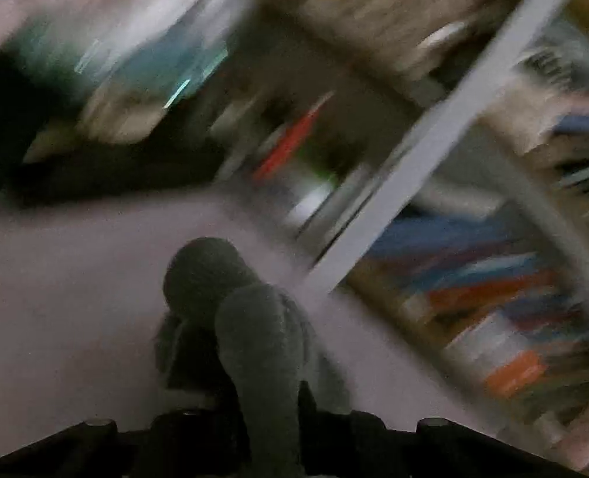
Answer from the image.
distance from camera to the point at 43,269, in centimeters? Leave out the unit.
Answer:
21.6
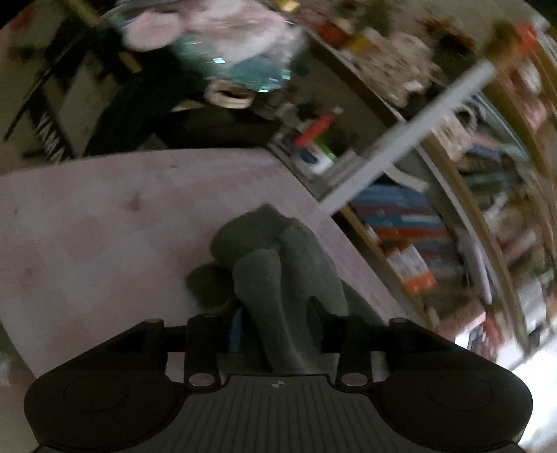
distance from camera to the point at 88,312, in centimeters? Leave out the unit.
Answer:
10.1
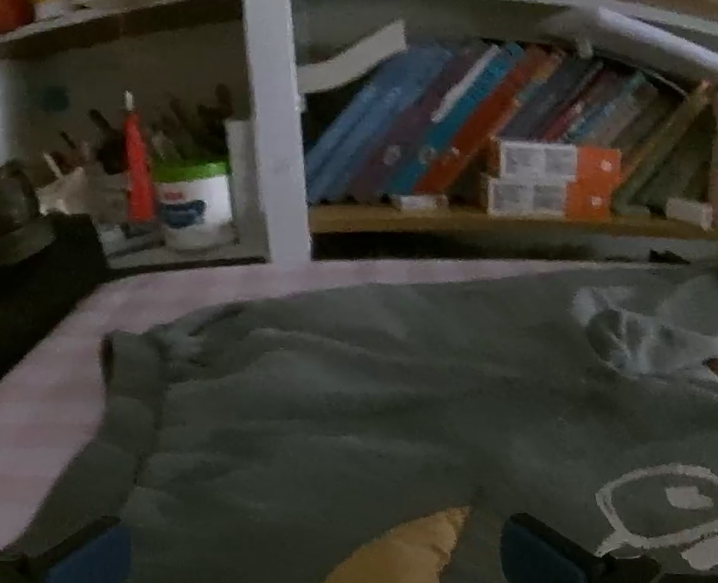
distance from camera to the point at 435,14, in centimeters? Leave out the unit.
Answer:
71.3
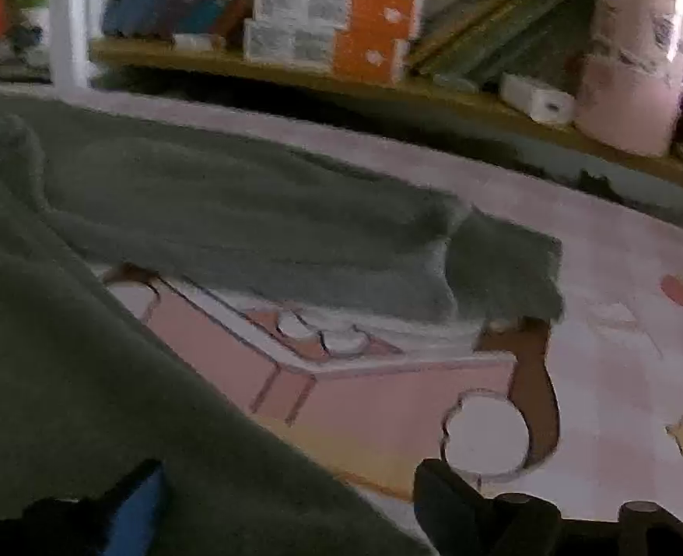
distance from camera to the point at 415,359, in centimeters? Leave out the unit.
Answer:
22.9
